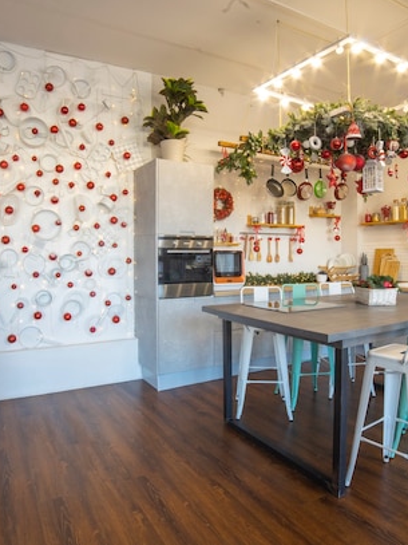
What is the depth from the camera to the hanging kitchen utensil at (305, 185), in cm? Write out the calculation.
Opposite edges: (307, 168), (303, 200)
True span across the view ~ 41.9 cm
Apparent span = sqrt((307 - 303)**2 + (200 - 168)**2) = 32 px
Focal length ~ 400 px
Distance = focal length * true span / apparent span = 400 * 41.9 / 32 = 523.8 cm
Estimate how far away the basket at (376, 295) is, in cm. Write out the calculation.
Opposite edges: (355, 296), (397, 297)
True span across the view ~ 30.6 cm
Apparent span = sqrt((397 - 355)**2 + (297 - 296)**2) = 42 px
Distance = focal length * true span / apparent span = 400 * 30.6 / 42 = 291.4 cm
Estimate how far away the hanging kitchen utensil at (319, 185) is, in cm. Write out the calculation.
Opposite edges: (319, 168), (319, 199)
True span across the view ~ 31.2 cm
Apparent span = 199 - 168 = 31 px
Distance = focal length * true span / apparent span = 400 * 31.2 / 31 = 402.6 cm
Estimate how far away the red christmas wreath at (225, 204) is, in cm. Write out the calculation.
Opposite edges: (221, 187), (221, 220)
True span across the view ~ 37.6 cm
Apparent span = 220 - 187 = 33 px
Distance = focal length * true span / apparent span = 400 * 37.6 / 33 = 455.8 cm
